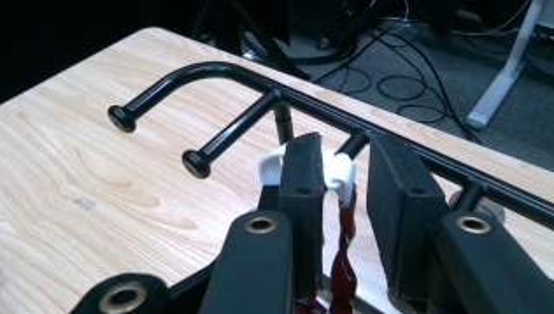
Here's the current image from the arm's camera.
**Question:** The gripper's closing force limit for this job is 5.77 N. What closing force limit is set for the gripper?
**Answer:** The gripper's closing force limit is set to 5.77 N.

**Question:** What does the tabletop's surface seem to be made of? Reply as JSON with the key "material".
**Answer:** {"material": "wood or wood-look laminate"}

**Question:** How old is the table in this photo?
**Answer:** Can't tell from the photo.

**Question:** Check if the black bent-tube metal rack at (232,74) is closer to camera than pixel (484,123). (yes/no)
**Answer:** yes

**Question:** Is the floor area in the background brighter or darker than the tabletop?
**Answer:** Darker than the tabletop.

